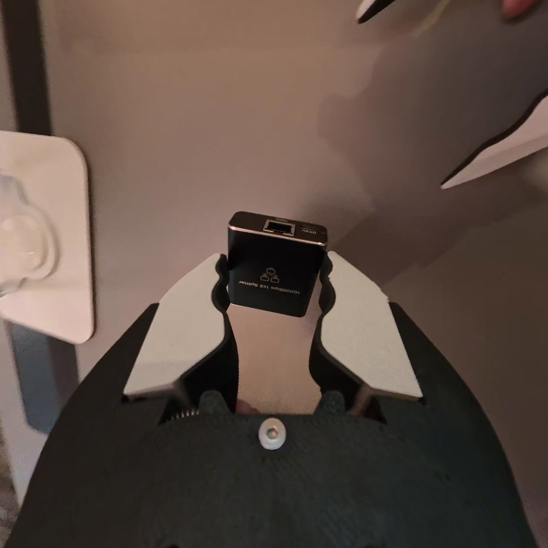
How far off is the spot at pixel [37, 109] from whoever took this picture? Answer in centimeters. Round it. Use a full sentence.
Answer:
The camera sees the spot at pixel [37, 109] at a depth of 23cm.
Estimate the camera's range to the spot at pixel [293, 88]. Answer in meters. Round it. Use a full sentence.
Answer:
The spot at pixel [293, 88] is at a depth of 0.17m.
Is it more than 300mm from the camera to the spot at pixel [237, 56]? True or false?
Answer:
False.
